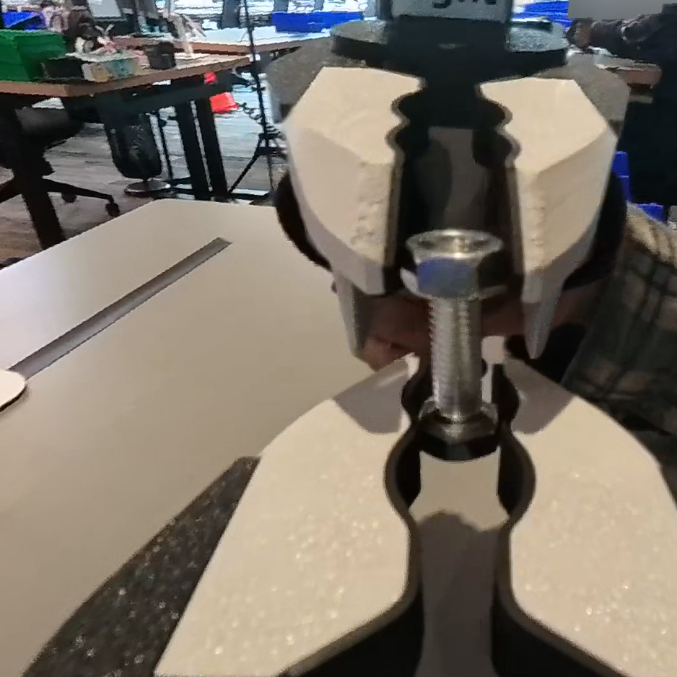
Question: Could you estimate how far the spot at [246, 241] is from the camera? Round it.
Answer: around 29 in

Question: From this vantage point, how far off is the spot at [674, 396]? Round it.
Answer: around 10 in

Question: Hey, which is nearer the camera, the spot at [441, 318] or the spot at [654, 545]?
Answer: the spot at [654, 545]

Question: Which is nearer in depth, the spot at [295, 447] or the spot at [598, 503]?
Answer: the spot at [598, 503]

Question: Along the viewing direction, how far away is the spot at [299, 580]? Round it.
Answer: around 3 in

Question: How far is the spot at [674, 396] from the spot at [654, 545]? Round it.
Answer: around 9 in

